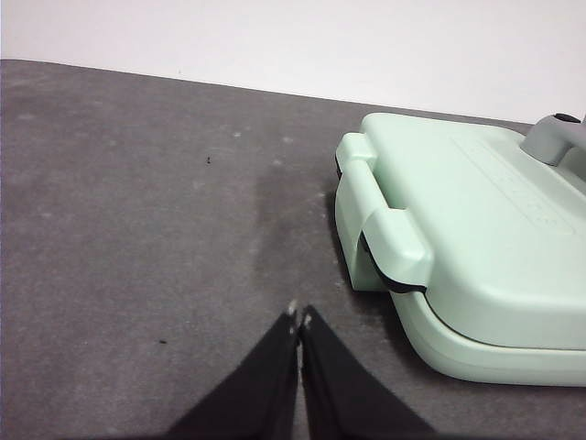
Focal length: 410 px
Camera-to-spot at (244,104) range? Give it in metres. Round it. The z-distance from the camera to the spot at (244,104) is 0.62 metres.
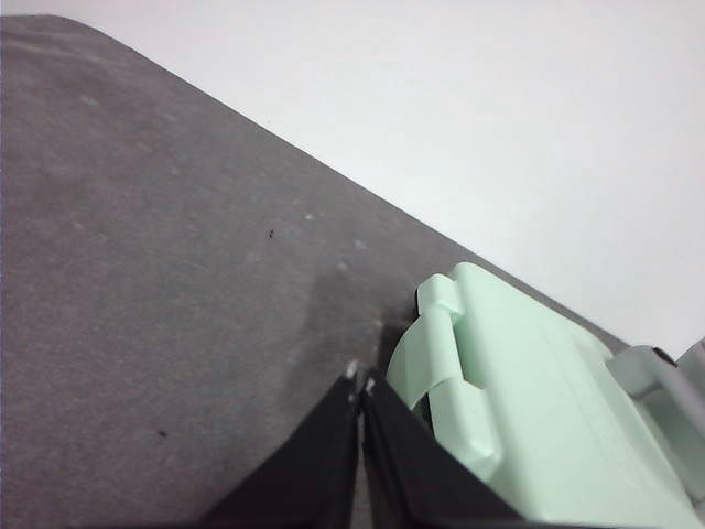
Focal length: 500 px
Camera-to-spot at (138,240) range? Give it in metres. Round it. The z-distance from the camera to the spot at (138,240) is 0.35 metres.
